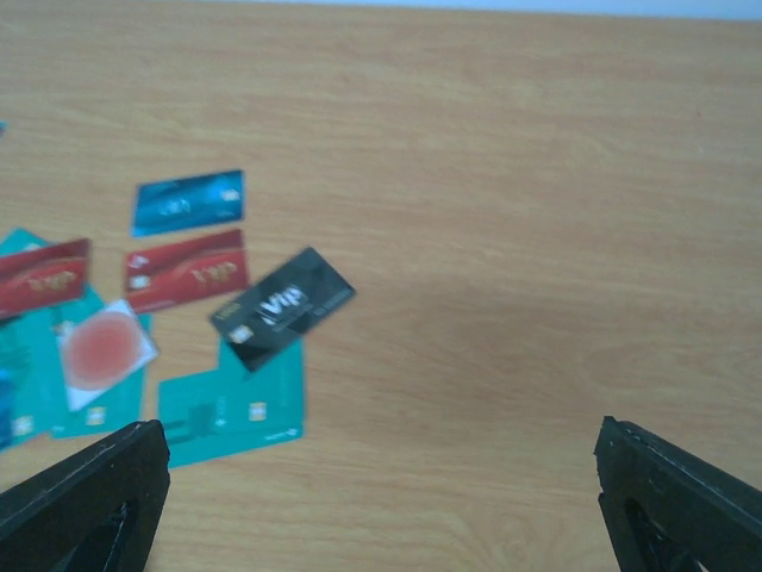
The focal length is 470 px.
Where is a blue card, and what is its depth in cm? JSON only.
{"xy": [197, 201], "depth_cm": 35.8}
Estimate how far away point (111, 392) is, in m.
0.285
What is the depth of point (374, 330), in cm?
29.8
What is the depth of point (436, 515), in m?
0.244
